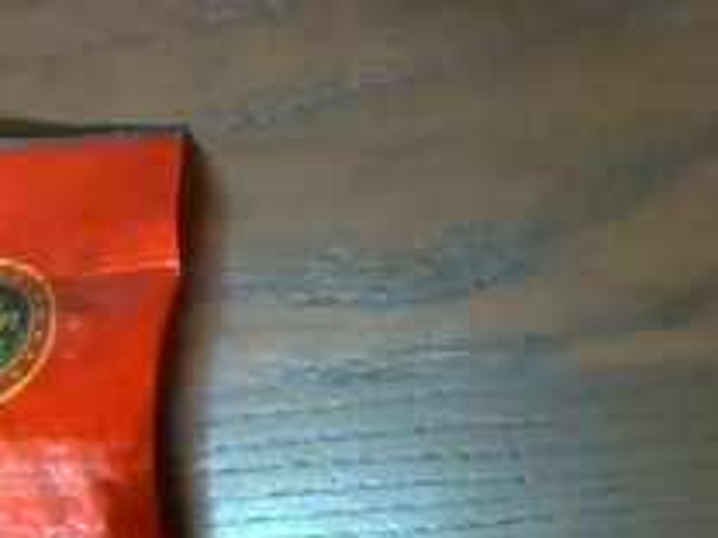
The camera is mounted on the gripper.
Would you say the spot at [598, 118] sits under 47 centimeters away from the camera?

yes

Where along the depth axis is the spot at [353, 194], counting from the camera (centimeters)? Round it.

20

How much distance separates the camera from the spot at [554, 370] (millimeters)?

196

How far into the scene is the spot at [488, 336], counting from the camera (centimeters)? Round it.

20

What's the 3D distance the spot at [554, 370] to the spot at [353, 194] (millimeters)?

46

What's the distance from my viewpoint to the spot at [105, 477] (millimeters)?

184

